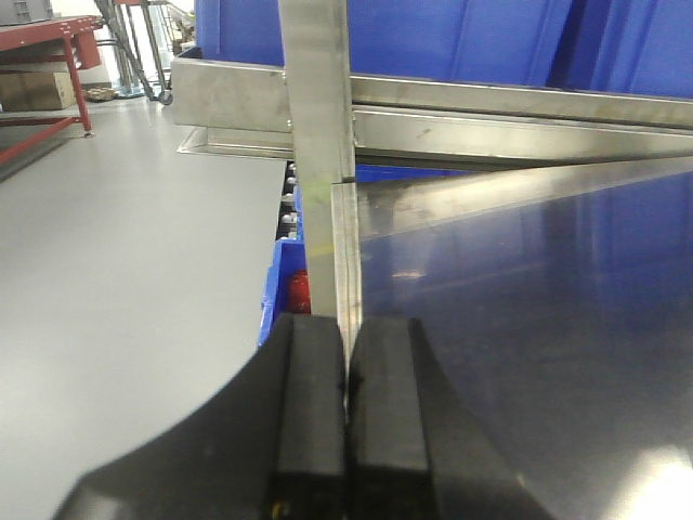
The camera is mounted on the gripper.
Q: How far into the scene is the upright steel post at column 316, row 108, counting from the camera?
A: 53.8 centimeters
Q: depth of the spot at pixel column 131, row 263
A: 163.1 centimeters
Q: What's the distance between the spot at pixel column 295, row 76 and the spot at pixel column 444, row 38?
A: 23.2 centimeters
